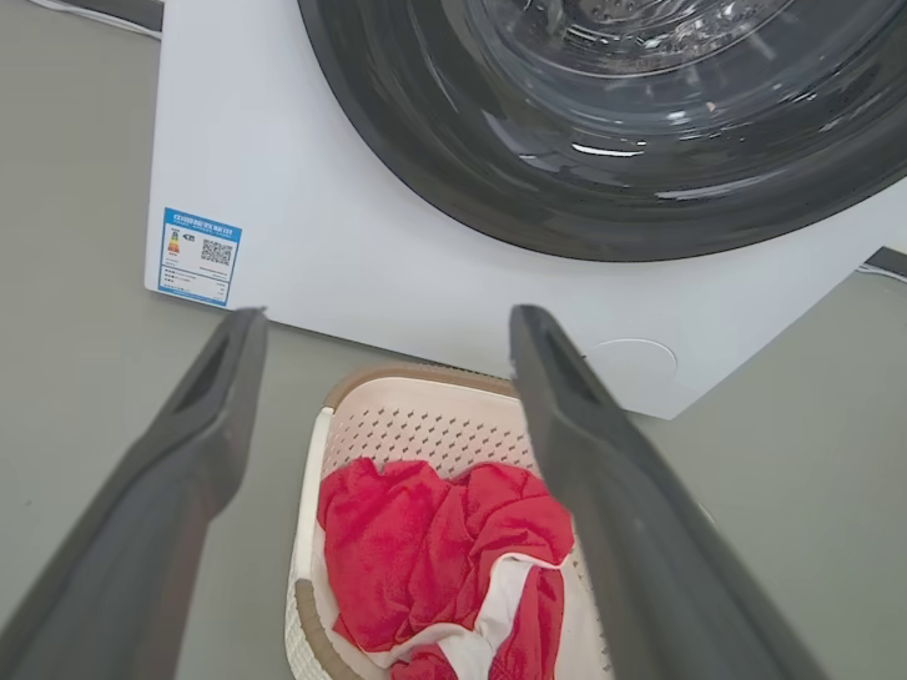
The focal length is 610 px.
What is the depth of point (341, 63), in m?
0.445
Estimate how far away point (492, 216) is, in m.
0.523
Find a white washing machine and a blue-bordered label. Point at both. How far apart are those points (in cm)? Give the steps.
White washing machine: at (595, 51), depth ~ 46.9 cm
Blue-bordered label: at (196, 251), depth ~ 62.7 cm
Difference across the image ~ 39.0 cm
Depth difference = 62.7 - 46.9 = 15.8 cm
Straight-line distance = sqrt(difference across the image**2 + depth difference**2) = sqrt(39.0**2 + 15.8**2) = 42.1 cm
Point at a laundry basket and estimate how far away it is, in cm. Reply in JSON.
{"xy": [429, 413], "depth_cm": 54.3}
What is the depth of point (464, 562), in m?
0.500
